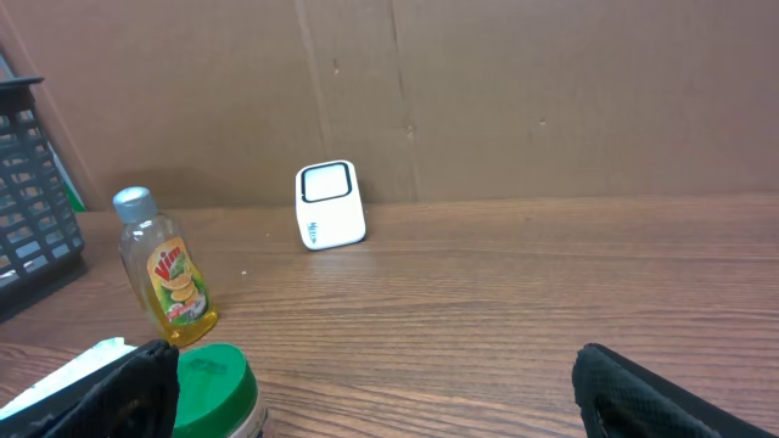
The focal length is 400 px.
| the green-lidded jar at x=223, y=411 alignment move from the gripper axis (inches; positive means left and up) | +4, -5 |
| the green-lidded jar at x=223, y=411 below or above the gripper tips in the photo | below |
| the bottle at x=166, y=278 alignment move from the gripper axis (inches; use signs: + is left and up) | +8, -6 |
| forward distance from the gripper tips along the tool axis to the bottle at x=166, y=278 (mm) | 248 |
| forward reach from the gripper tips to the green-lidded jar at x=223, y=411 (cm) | 9 |
